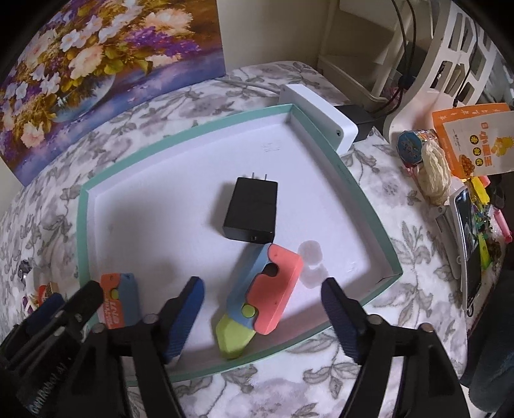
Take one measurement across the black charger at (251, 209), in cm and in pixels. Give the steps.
Actual size ≈ 3.9 cm
Endpoints: (228, 206), (275, 214)
Size in the image = √((275 − 228)² + (214 − 206)²) = 48 px
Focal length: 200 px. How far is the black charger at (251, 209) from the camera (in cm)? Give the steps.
Depth = focal length × actual size ÷ size in the image = 200 × 3.9 ÷ 48 = 16.2 cm
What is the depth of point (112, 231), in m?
0.178
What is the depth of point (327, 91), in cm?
28.1
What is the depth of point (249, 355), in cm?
13.6
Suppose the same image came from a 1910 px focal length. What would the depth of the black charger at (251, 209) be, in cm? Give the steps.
Depth = focal length × actual size ÷ size in the image = 1910 × 3.9 ÷ 48 = 155.2 cm
